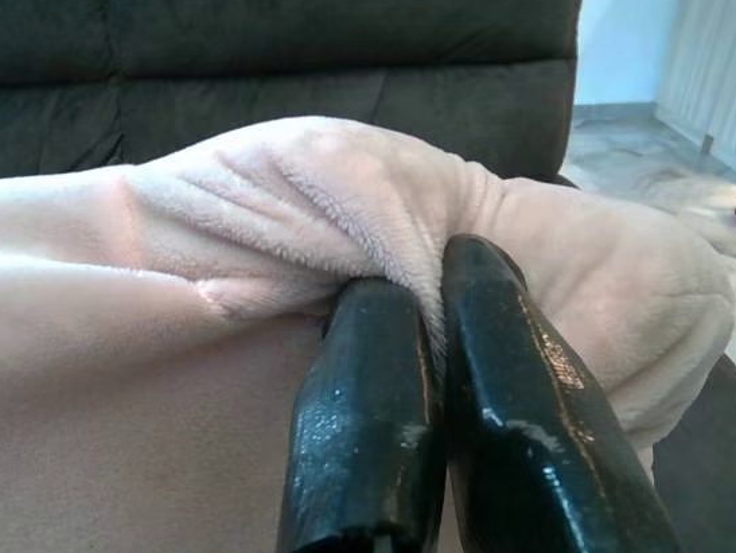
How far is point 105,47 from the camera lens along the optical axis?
2.725 ft

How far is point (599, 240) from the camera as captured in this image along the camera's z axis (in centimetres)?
10.4

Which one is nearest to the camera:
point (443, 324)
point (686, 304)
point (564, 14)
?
point (443, 324)

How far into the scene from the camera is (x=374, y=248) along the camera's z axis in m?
0.082

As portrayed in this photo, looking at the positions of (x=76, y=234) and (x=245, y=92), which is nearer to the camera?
(x=76, y=234)

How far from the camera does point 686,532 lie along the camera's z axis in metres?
0.371

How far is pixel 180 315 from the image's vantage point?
89mm

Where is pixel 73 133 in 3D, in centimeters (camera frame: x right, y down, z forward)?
(-48.1, -23.3, 86.1)

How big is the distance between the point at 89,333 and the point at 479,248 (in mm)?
65

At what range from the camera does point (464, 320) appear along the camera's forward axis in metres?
0.069

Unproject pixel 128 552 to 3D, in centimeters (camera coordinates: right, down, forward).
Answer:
(-4.1, 4.8, 9.1)

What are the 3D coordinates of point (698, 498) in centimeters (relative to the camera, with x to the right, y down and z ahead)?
(23.2, 15.6, 38.3)

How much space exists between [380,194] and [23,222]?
2.63 inches

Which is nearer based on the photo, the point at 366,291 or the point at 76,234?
the point at 366,291

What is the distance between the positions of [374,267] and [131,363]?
0.145ft

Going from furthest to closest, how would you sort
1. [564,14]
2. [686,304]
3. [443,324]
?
1. [564,14]
2. [686,304]
3. [443,324]

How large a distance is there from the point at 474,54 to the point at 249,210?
2.623 ft

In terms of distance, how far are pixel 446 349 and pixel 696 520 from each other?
0.402m

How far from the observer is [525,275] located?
9.9 cm

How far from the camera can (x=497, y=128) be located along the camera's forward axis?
812 mm

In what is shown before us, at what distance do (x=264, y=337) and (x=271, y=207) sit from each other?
23 mm

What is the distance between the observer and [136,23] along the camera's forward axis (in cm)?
80.3

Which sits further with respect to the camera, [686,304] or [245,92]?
[245,92]
